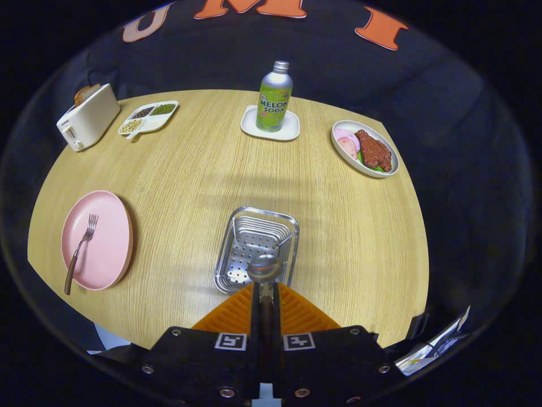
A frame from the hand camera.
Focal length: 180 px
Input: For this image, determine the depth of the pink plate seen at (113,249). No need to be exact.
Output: about 22 centimeters
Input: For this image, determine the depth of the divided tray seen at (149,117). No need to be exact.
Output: about 37 centimeters
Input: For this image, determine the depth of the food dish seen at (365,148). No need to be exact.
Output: about 38 centimeters
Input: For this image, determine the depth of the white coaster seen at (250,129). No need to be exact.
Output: about 39 centimeters
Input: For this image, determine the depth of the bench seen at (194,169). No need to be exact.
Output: about 33 centimeters
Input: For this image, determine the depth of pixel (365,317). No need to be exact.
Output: about 22 centimeters
